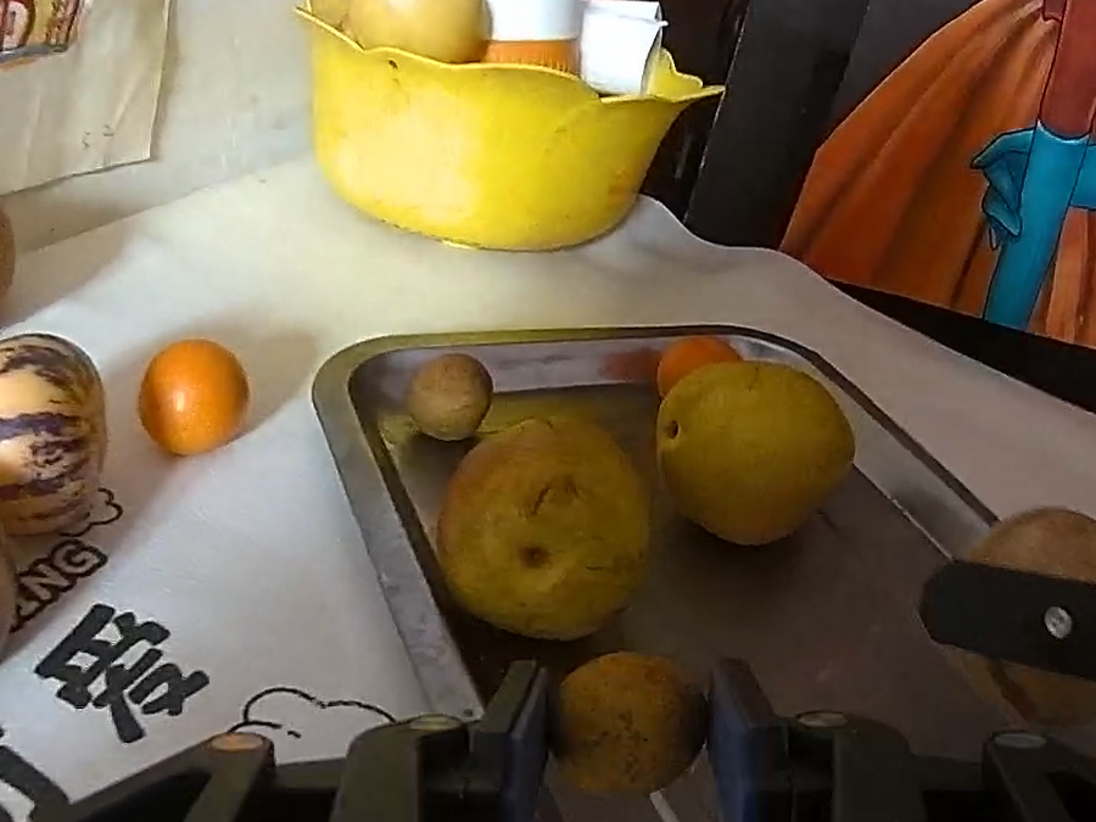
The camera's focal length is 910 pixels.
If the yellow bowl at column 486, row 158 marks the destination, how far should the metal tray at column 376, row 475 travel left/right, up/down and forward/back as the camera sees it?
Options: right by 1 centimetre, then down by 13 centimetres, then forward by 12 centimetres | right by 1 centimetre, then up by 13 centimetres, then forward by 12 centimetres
right by 1 centimetre, then up by 13 centimetres, then forward by 12 centimetres
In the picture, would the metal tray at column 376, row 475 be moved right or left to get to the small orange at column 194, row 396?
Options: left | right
left
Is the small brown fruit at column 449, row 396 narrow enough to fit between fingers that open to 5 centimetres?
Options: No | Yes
Yes
